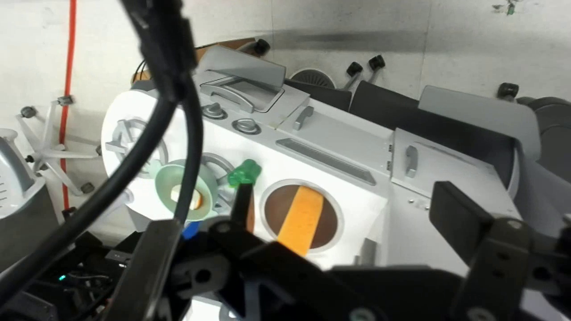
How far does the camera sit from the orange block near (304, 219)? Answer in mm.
Somewhere near 563 millimeters.
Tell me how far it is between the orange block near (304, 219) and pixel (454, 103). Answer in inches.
About 15.9 inches.
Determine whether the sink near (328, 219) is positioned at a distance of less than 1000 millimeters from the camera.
yep
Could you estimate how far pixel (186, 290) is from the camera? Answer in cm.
I'd estimate 11.2 centimeters.
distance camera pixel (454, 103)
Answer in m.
I'd estimate 0.676 meters.
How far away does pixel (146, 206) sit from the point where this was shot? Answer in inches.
27.9 inches, roughly.
